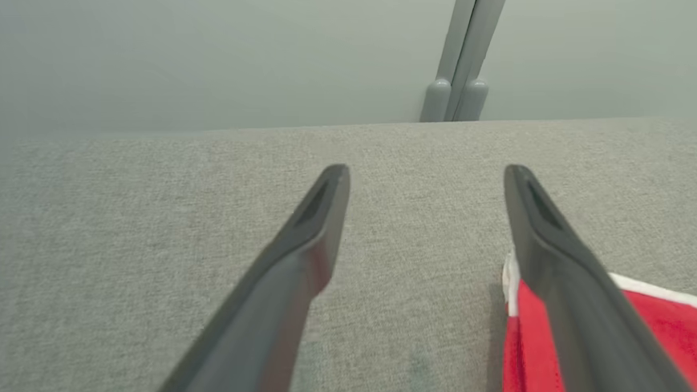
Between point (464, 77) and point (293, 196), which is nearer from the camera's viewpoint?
point (293, 196)

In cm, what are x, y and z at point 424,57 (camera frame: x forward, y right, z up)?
(55.5, 11.2, 20.7)

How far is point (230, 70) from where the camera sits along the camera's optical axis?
20.91 inches

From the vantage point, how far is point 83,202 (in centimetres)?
22.7

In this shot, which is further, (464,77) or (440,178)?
(464,77)

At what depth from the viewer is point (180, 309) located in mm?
187

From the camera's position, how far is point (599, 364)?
59mm

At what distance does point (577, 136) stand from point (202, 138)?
299 millimetres

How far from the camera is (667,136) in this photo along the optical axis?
330 millimetres

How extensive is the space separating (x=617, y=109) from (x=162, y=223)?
0.790 m

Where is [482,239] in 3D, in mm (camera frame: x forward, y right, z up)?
(222, 78, -25)

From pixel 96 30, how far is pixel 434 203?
45.4 centimetres

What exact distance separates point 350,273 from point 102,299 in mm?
108

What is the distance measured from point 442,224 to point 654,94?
0.721m

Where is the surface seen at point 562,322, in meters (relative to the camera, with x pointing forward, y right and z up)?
(0.070, 0.039, -0.024)

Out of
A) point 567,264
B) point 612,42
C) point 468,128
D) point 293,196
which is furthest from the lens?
point 612,42

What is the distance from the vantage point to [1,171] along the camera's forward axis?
24.0 centimetres

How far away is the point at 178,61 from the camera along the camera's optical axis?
51.1 centimetres

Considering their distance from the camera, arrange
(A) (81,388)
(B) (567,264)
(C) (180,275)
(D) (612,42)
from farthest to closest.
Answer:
(D) (612,42) > (C) (180,275) > (A) (81,388) > (B) (567,264)

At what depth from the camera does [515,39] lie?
549 mm

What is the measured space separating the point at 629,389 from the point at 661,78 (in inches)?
32.73

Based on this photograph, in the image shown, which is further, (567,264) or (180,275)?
(180,275)

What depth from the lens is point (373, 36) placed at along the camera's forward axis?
0.519 metres
